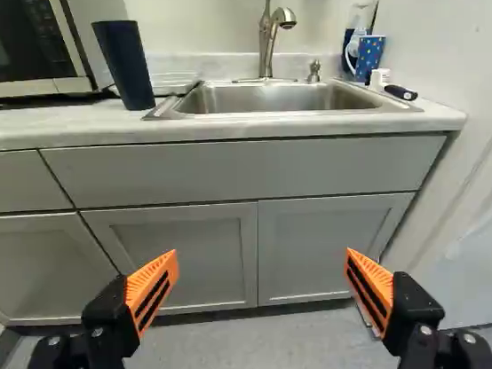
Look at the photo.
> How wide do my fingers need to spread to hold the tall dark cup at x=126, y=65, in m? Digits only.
0.081
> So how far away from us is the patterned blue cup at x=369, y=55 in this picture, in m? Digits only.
0.757
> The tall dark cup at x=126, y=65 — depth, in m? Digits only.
0.458
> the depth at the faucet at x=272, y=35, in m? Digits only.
0.706
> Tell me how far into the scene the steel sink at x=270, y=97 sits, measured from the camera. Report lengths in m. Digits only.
0.834
